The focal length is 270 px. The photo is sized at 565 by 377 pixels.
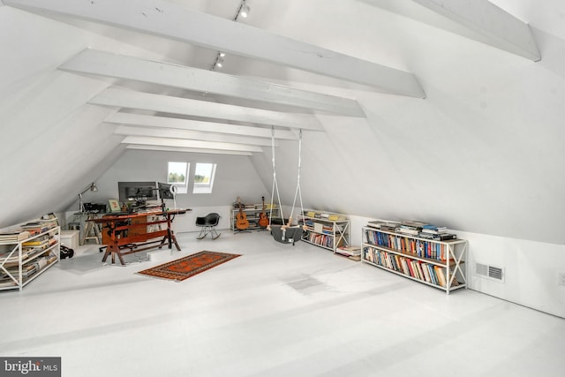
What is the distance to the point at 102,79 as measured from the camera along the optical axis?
2.73 metres

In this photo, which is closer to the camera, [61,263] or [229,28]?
[229,28]

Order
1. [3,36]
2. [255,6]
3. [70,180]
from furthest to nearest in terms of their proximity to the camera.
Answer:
1. [70,180]
2. [255,6]
3. [3,36]

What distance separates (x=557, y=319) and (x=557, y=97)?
2.76 meters

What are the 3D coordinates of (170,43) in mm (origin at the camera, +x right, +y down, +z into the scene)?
(-1266, -1641, 3068)

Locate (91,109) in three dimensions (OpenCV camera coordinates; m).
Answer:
(-2.30, -0.94, 3.26)

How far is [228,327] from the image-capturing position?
117 inches

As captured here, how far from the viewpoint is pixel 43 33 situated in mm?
1740

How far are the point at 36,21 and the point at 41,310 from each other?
3.44 m

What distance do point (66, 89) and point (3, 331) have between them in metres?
2.65

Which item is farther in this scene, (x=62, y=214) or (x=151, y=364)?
(x=62, y=214)

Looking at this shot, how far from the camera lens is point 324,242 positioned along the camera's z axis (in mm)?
6645

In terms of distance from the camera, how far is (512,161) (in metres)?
2.72

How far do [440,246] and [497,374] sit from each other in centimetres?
209

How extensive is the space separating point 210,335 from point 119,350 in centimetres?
83

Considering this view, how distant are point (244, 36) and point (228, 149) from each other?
4728 mm

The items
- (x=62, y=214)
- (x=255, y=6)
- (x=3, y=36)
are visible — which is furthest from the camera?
(x=62, y=214)

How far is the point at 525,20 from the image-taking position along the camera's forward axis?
1808 mm

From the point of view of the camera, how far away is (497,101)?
92.7 inches

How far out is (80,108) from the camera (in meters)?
3.01

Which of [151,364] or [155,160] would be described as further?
[155,160]

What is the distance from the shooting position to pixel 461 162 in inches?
124

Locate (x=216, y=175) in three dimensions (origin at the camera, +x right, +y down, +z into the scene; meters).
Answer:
(-2.06, -0.42, 8.50)
